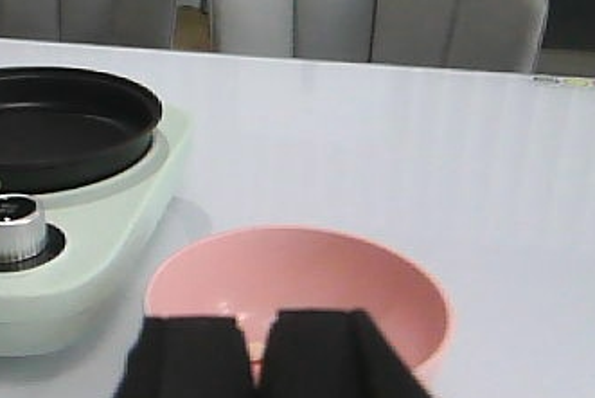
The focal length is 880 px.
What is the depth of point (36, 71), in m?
0.601
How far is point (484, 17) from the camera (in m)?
1.242
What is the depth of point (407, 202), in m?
0.614
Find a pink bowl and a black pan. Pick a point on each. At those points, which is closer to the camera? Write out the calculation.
Pink bowl: at (247, 274), depth ~ 42.9 cm
Black pan: at (22, 130), depth ~ 55.8 cm
Depths: 42.9 < 55.8
Closer: pink bowl
